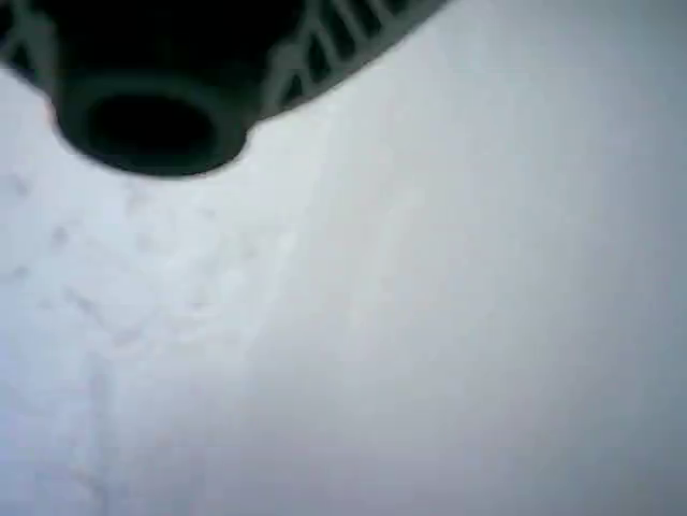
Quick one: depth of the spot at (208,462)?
23.6 centimetres.
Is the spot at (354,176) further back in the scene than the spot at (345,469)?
No.
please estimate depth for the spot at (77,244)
20.4 centimetres.
